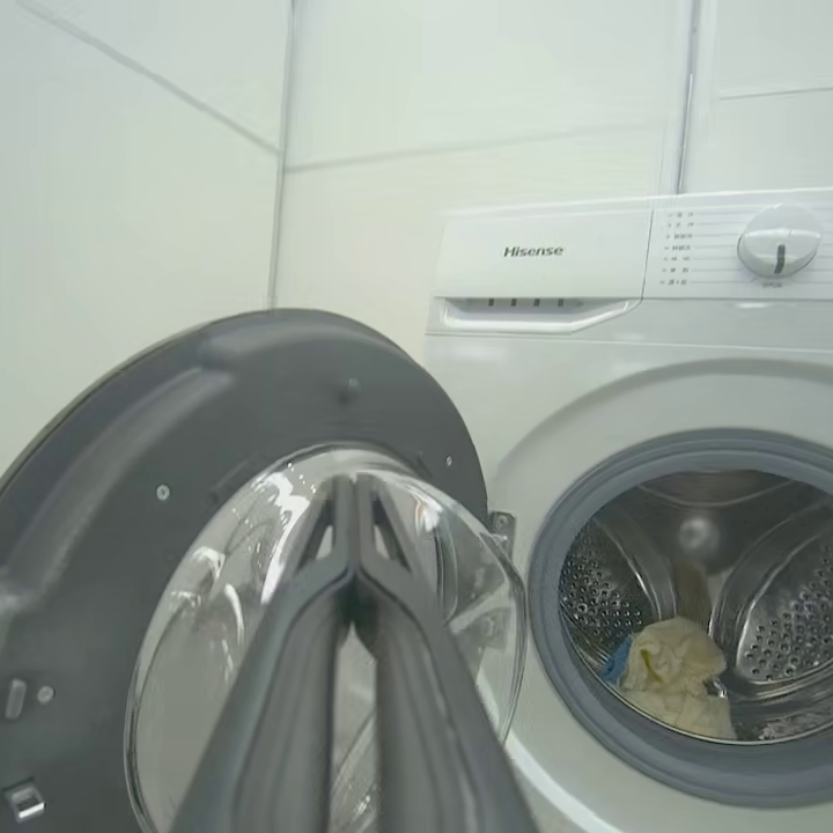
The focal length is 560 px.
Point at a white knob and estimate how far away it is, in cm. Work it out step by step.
Location: (783, 229)
Endpoints: (755, 216), (805, 266)
Size in the image = √((805 - 755)² + (266 - 216)²) = 71 px
Real size ≈ 5.1 cm
Depth = focal length × real size / size in the image = 560 × 5.1 / 71 = 40.2 cm
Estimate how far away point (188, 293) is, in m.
1.087
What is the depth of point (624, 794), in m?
0.529
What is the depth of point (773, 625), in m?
0.726
